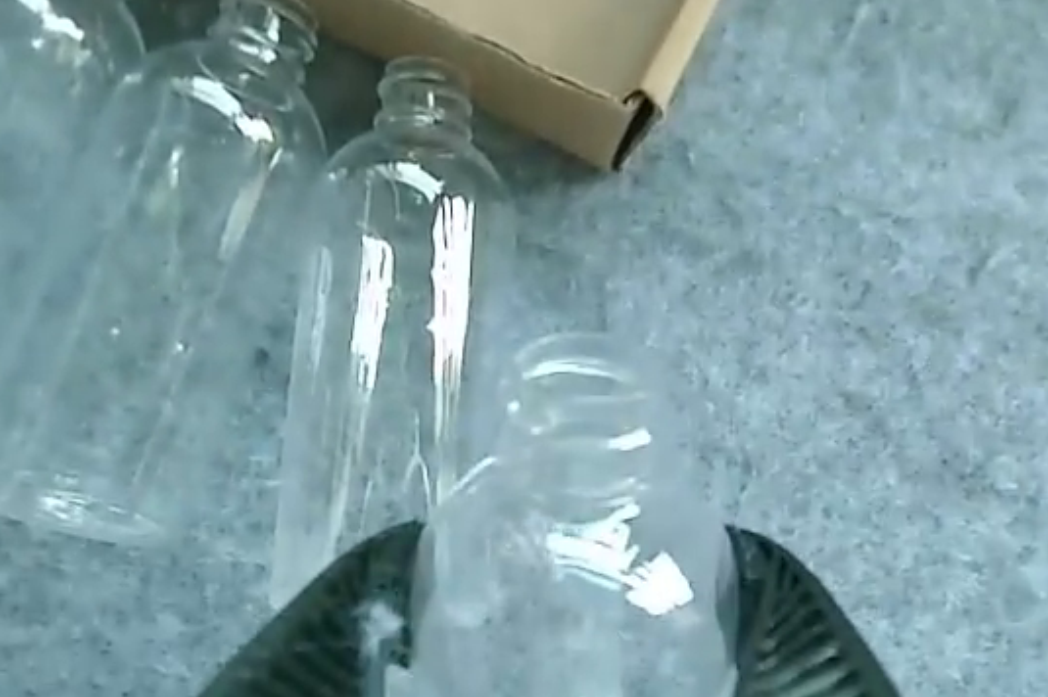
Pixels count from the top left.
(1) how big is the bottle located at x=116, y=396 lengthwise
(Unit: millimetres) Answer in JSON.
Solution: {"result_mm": 118}
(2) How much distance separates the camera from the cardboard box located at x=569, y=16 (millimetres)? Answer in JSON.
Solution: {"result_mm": 202}
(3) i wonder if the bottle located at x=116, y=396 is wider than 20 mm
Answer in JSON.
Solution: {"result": true}
